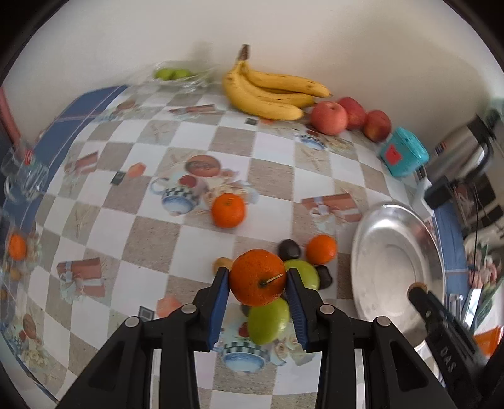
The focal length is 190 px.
<question>In terms of depth, which comes first from the camera: the teal box seen at (403, 153) or the lone orange seen at (227, 210)?</question>
<answer>the lone orange</answer>
<question>gripper aperture needed for the lone orange seen at (227, 210), in cm?</question>
<answer>4.0 cm</answer>
